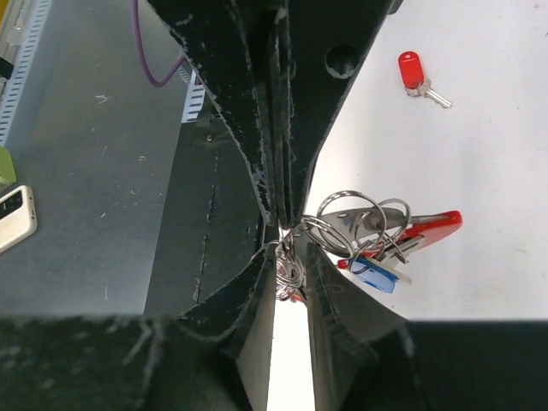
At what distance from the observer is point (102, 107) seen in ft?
1.840

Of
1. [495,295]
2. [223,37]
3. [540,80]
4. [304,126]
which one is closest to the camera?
[223,37]

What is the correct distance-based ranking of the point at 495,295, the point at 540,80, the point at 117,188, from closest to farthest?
1. the point at 495,295
2. the point at 540,80
3. the point at 117,188

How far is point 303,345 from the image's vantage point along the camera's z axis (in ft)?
1.163

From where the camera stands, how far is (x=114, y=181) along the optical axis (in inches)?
19.97

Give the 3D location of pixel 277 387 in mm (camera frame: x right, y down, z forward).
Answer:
(4, 174, 352)

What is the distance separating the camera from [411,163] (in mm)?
370

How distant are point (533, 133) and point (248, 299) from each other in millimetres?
365

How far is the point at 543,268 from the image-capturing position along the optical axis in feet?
0.990

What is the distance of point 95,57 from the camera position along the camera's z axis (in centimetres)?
60.1

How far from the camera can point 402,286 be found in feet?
1.110

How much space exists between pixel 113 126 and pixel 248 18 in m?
0.520

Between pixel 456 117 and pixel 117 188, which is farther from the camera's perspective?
pixel 117 188

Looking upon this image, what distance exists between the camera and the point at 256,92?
0.094m

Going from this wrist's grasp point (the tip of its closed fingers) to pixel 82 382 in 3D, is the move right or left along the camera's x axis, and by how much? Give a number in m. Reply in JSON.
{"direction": "left", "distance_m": 0.022}

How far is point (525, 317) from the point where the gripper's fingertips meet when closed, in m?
0.263

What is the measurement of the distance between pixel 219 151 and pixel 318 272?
1.199 ft

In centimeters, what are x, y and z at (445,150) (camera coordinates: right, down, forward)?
(17.2, -5.5, 36.1)

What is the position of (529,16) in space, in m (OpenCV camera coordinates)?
(0.268, -0.198, 0.371)

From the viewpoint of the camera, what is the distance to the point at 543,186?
320 mm

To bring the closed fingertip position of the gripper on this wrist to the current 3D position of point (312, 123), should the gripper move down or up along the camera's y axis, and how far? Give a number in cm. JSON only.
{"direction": "up", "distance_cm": 4.1}

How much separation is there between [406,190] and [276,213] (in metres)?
0.261

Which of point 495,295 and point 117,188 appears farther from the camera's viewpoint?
point 117,188

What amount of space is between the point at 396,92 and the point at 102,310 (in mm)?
426

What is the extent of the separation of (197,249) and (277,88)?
0.356 metres

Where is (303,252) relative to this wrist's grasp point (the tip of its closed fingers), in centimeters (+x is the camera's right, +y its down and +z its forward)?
(0.5, 0.0, 0.0)

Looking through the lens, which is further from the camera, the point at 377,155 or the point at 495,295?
the point at 377,155
